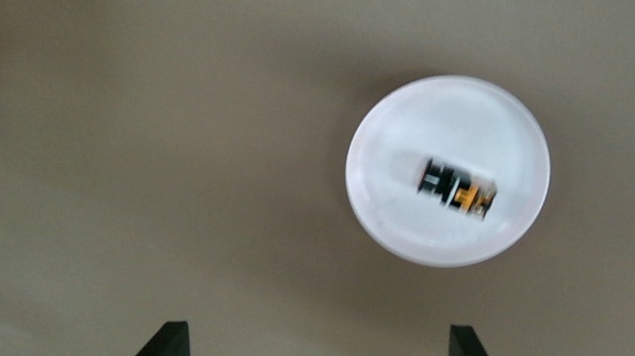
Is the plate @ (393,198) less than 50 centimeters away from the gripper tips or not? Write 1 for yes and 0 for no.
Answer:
1
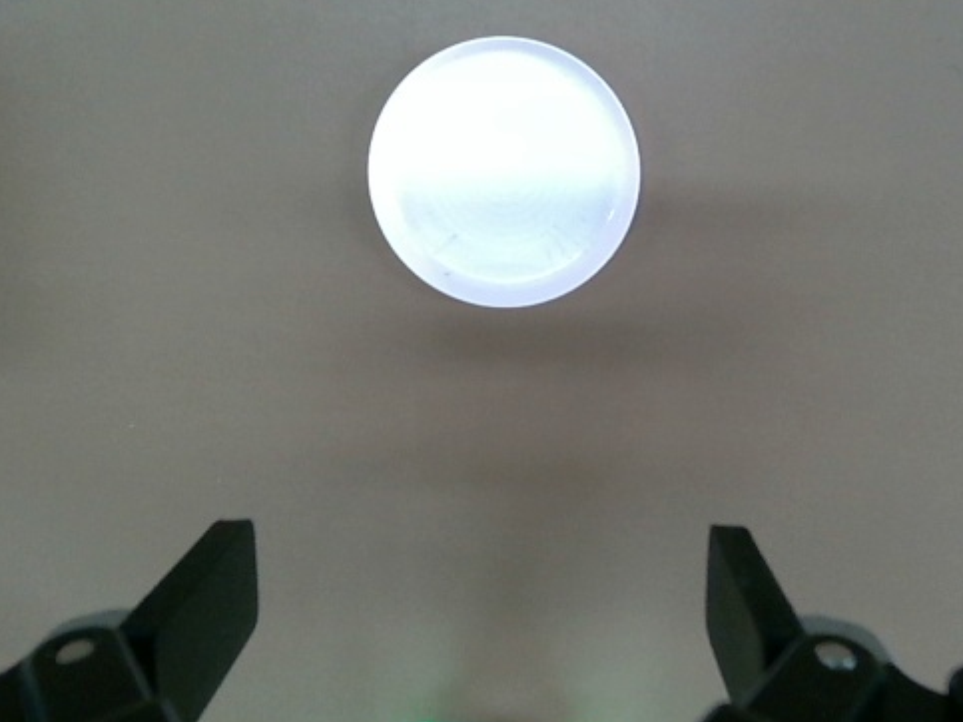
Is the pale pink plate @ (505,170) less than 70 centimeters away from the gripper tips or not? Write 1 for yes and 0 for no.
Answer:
1
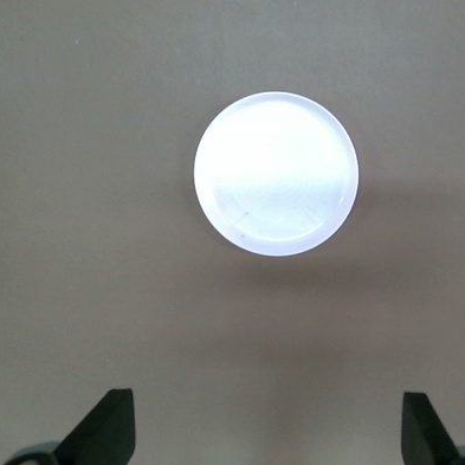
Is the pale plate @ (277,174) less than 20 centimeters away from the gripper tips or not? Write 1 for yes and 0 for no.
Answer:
0
